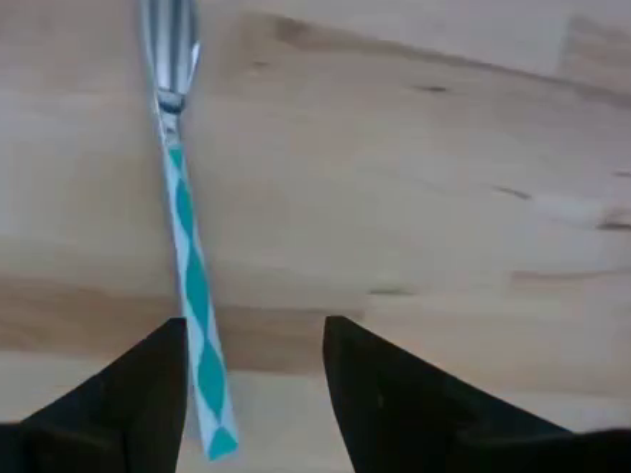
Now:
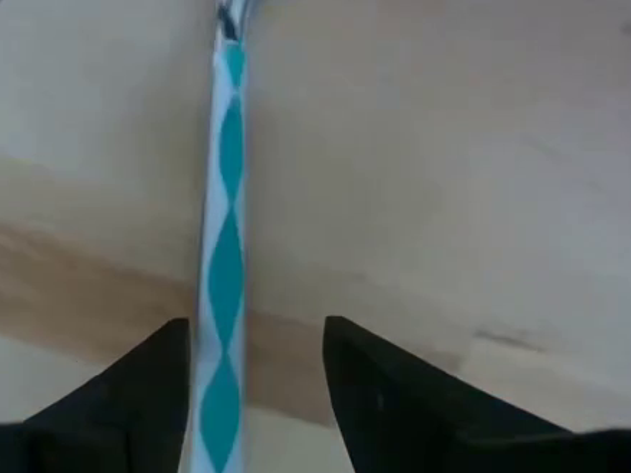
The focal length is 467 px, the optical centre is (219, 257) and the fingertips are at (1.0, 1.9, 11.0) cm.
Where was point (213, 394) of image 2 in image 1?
[204, 362]
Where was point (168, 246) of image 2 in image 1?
[147, 274]
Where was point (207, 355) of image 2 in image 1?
[194, 339]
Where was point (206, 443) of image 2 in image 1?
[204, 397]
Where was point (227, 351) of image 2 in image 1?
[207, 335]
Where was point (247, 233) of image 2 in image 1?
[205, 253]
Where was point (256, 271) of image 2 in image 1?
[216, 277]
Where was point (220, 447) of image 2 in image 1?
[215, 401]
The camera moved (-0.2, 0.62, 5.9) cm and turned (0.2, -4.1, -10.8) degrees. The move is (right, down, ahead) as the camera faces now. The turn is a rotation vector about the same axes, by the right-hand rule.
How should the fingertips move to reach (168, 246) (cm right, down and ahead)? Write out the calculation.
Match in image 1: (147, 274)
Lens distortion: small
With the camera's turn undone = (147, 274) rotated by (-0.2, 4.1, 10.8) degrees = (179, 265)
Parallax in y = 265 − 246 = 19 px
Pixels from centre = 265 − 257 = 8 px
Depth = (focal length × move down − pixels from centre × move ahead) ÷ parallax = (467 × 0.62 − 8 × 5.9) ÷ 19 = (289.54 − 47.2) ÷ 19 = 242.34 ÷ 19 = 12.8 cm
Right of the camera = (x − centre x) × depth ÷ focal length = (168 − 219) × 12.8 ÷ 467 = -1.4 cm
Down from the camera = (y − centre y) × depth ÷ focal length = (246 − 257) × 12.8 ÷ 467 = -0.3 cm
From the fingertips = (right, down, depth) − fingertips = (-1.4, -0.3, 12.8) − (1.0, 1.9, 11.0) = (-2.4, -2.2, 1.8) cm
Between the fingers? no
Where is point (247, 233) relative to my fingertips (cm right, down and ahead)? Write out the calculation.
Match in image 1: (205, 253)
Lens distortion: small
With the camera's turn undone = (205, 253) rotated by (-0.2, 4.1, 10.8) degrees = (239, 255)
Parallax in y = 255 − 233 = 22 px
Pixels from centre = 255 − 257 = -2 px
Depth = (focal length × move down − pixels from centre × move ahead) ÷ parallax = (467 × 0.62 − (-2) × 5.9) ÷ 22 = (289.54 − (-11.8)) ÷ 22 = 301.34 ÷ 22 = 13.7 cm
Right of the camera = (x − centre x) × depth ÷ focal length = (247 − 219) × 13.7 ÷ 467 = 0.8 cm
Down from the camera = (y − centre y) × depth ÷ focal length = (233 − 257) × 13.7 ÷ 467 = -0.7 cm
From the fingertips = (right, down, depth) − fingertips = (0.8, -0.7, 13.7) − (1.0, 1.9, 11.0) = (-0.2, -2.6, 2.7) cm
Between the fingers? no
